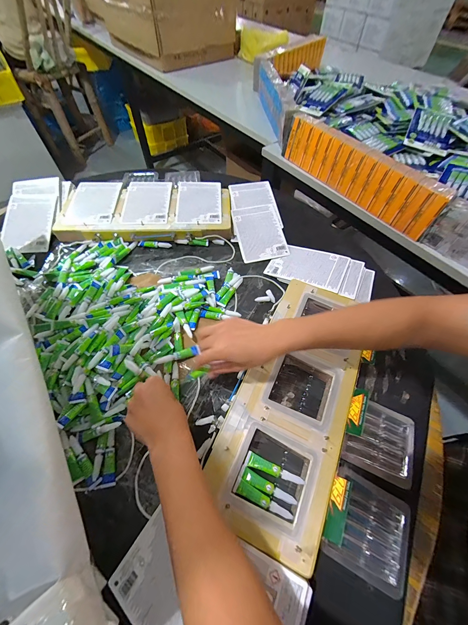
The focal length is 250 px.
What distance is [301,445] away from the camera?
365mm

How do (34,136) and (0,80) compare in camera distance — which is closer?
(0,80)

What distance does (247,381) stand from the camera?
0.417 m

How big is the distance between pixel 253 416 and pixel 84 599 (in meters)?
0.248

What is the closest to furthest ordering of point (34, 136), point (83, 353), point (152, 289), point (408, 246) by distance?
1. point (83, 353)
2. point (152, 289)
3. point (408, 246)
4. point (34, 136)

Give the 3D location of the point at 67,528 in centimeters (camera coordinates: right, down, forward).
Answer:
(-15.2, 19.8, 22.9)

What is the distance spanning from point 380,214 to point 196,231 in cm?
49.5

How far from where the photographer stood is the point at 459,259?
591 mm

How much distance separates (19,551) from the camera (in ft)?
0.674

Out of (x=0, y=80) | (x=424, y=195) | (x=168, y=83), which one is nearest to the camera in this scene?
(x=424, y=195)

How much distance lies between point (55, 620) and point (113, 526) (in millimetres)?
163

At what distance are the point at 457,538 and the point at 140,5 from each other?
2.126 meters

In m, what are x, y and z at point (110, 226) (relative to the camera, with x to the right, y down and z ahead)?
(-0.297, -0.207, 0.604)

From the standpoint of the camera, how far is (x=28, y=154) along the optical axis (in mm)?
1787

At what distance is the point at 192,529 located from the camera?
23.5 cm

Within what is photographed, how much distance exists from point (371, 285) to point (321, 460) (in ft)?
1.275

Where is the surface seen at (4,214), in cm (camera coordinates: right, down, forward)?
(-58.3, -24.9, 63.5)

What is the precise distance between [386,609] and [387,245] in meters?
0.718

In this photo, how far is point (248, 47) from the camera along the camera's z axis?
1.345m

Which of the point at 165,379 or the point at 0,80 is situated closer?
the point at 165,379

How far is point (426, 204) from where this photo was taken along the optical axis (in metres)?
0.583

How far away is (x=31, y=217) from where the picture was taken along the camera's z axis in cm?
63.0

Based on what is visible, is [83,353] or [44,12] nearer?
[83,353]
